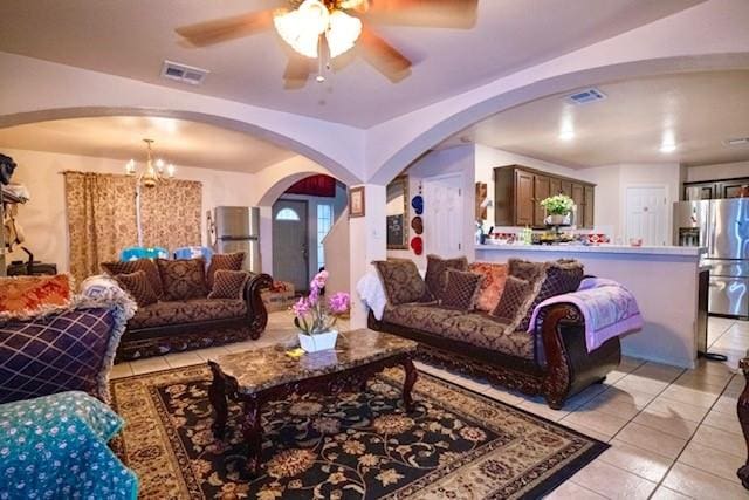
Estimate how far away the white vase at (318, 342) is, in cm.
242.6
